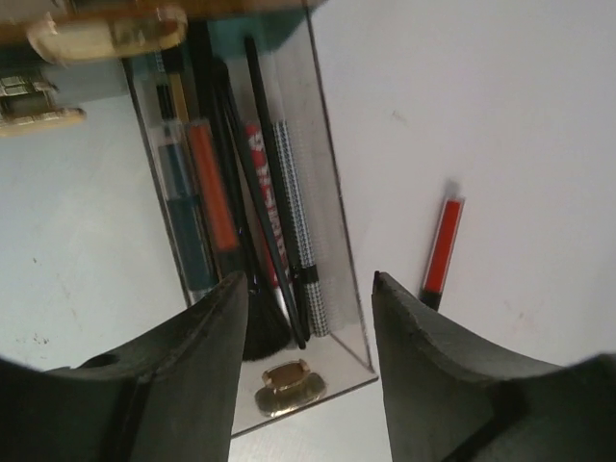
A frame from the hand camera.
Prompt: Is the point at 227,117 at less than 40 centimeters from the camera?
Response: yes

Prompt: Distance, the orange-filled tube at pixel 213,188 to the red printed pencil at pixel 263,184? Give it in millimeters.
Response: Around 30 millimeters, point to point.

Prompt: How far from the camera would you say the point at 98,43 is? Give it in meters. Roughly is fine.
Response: That's 0.11 meters.

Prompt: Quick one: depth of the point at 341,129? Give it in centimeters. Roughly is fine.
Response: Looks like 25 centimeters.

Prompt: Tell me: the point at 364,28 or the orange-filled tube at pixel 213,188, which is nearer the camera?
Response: That's the orange-filled tube at pixel 213,188.

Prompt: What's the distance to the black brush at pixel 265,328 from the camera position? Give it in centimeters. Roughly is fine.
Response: I'd say 23 centimeters.

